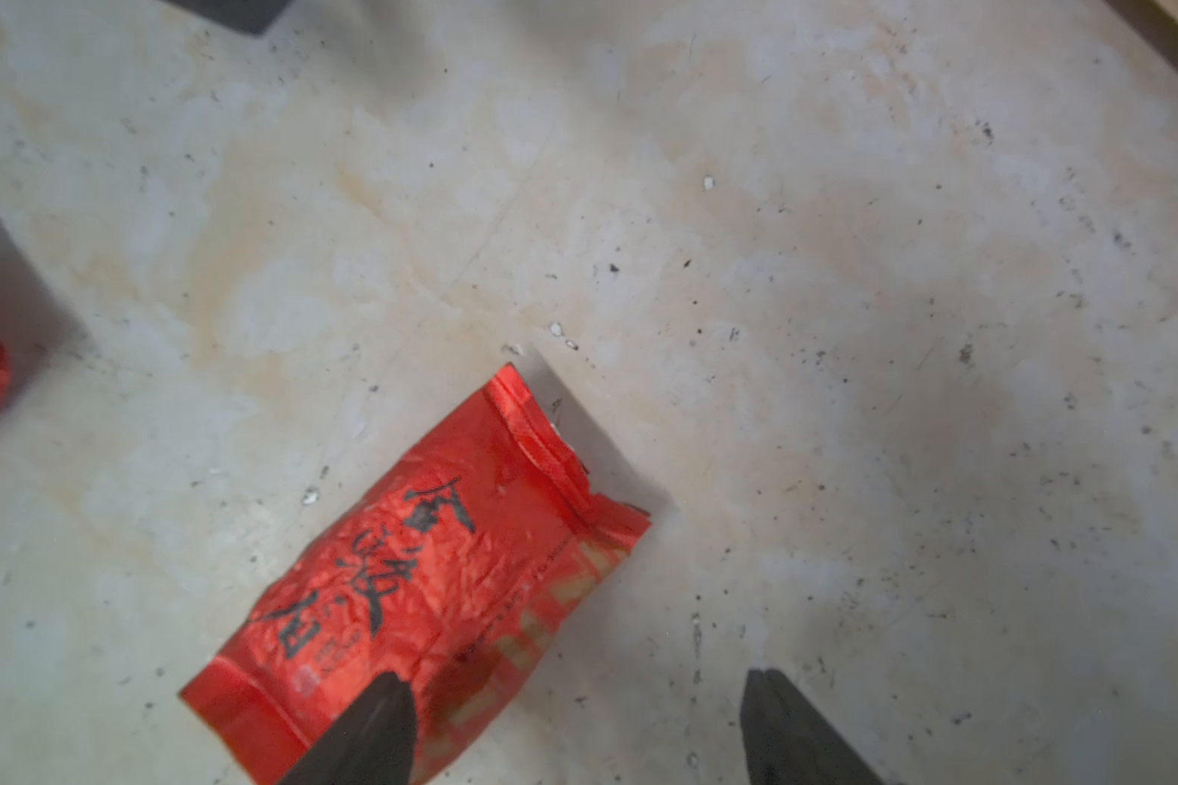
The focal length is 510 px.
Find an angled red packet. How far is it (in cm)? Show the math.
Pixel: (434, 588)
Edges: (335, 523), (507, 703)
Span in the image = sqrt((507 - 335)^2 + (703 - 523)^2) = 249 px
Actual span ≈ 5.3 cm
Distance from the camera = focal length * actual span / span in the image = 510 * 5.3 / 249 = 10.9 cm
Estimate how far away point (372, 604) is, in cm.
10.6
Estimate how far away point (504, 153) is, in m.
0.15
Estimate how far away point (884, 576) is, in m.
0.14
